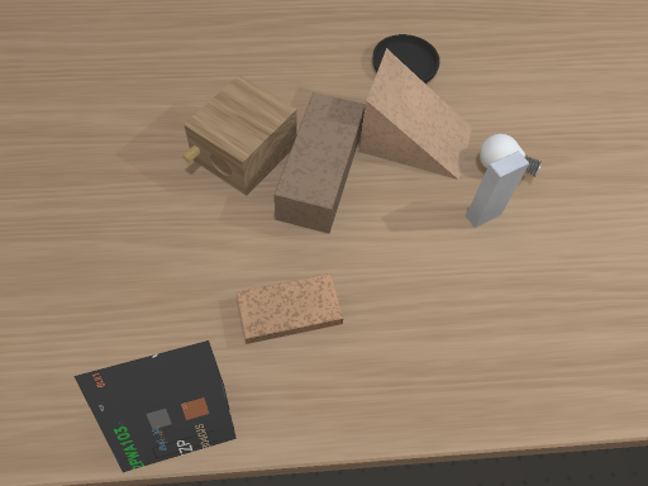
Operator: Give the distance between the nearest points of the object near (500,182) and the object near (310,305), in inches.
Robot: 5.6
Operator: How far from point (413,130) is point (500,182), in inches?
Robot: 4.0
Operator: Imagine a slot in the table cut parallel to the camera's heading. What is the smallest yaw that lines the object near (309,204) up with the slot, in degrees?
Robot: 11
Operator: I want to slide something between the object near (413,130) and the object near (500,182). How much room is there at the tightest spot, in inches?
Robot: 1.4
